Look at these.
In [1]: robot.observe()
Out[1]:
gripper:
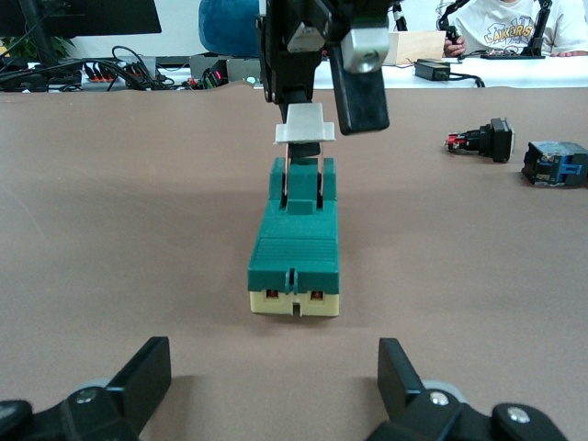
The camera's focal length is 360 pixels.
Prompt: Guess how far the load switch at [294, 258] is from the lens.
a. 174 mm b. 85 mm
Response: a. 174 mm

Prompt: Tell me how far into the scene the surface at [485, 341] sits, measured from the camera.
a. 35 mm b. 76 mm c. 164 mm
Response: c. 164 mm

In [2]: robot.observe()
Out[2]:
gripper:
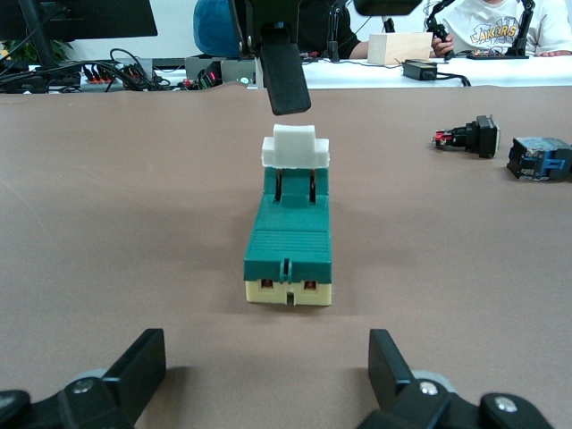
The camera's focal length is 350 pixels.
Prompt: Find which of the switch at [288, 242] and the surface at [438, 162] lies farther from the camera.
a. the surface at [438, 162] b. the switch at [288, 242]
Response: a. the surface at [438, 162]

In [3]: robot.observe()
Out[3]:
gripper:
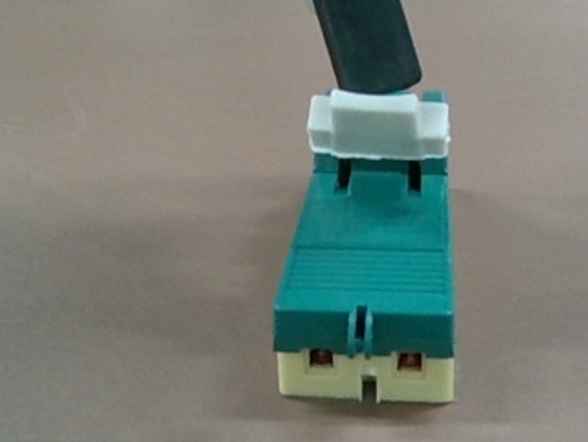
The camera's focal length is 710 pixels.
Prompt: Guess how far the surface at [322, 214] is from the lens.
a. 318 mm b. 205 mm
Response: b. 205 mm

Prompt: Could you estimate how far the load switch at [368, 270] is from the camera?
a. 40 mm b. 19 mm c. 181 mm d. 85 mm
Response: c. 181 mm

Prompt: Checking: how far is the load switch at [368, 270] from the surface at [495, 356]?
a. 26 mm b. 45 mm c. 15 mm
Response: b. 45 mm

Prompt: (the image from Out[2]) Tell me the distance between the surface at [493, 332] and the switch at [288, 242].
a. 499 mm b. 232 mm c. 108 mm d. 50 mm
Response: c. 108 mm

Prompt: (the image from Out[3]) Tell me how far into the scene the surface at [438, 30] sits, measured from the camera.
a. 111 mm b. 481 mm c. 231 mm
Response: b. 481 mm

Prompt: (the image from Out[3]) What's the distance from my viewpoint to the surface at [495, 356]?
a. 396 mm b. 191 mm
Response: b. 191 mm

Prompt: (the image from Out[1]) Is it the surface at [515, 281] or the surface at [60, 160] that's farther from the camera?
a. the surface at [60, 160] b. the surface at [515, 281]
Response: a. the surface at [60, 160]

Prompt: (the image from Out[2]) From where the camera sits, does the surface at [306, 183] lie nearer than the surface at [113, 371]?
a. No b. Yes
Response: a. No

